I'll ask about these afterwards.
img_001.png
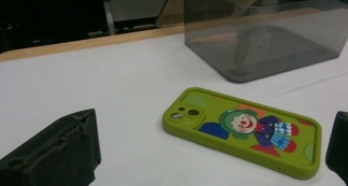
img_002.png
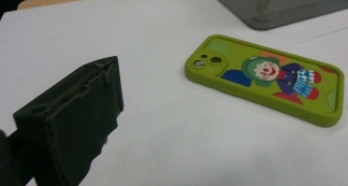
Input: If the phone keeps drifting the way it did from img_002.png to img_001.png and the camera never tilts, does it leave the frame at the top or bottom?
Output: bottom
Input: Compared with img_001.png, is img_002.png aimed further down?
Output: yes
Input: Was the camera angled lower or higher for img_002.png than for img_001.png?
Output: lower
